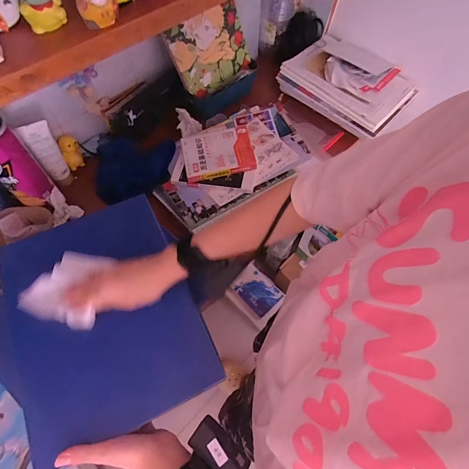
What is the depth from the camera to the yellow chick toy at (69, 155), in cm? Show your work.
Edge pixels: (63, 135), (80, 167)
True span across the line of sight ≈ 7.9 cm
Span in the image = √((80 − 63)² + (167 − 135)²) = 36 px
Focal length ≈ 300 px
Distance = focal length × true span ÷ span in the image = 300 × 7.9 ÷ 36 = 65.8 cm
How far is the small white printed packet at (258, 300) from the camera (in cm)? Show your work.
Edge pixels: (238, 275), (275, 312)
True span across the line of sight ≈ 23.3 cm
Span in the image = √((275 − 238)² + (312 − 275)²) = 52 px
Distance = focal length × true span ÷ span in the image = 300 × 23.3 ÷ 52 = 134.4 cm
